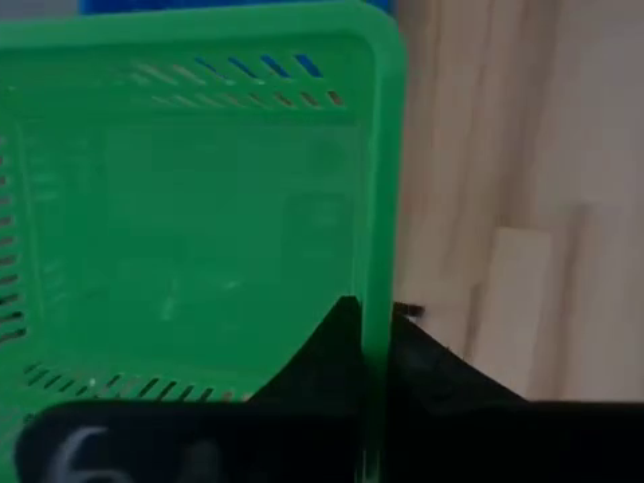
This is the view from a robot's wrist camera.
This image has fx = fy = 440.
What distance separates the surface at column 515, row 344 from the surface at column 629, row 79? Give it in mm.
217
In this image, is the surface at column 404, row 192 over 200 mm away from the camera?
Yes.
Could you work out the distance between the surface at column 344, row 324 and the surface at column 637, row 183? Give it in mm.
328
